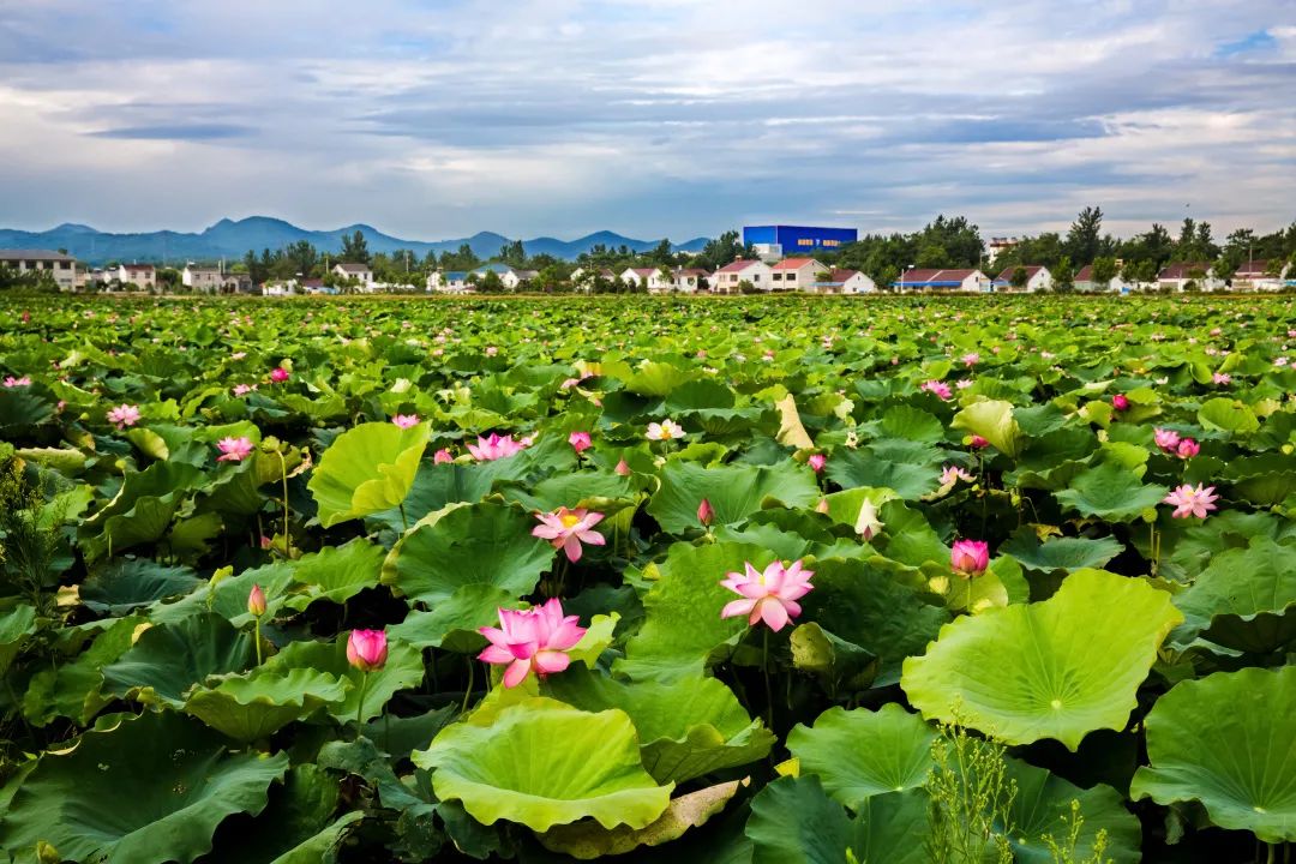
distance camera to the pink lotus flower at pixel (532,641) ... 7.4 feet
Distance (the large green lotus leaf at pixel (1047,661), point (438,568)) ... 3.7 feet
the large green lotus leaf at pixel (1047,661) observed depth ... 7.5 feet
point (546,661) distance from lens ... 7.4 feet
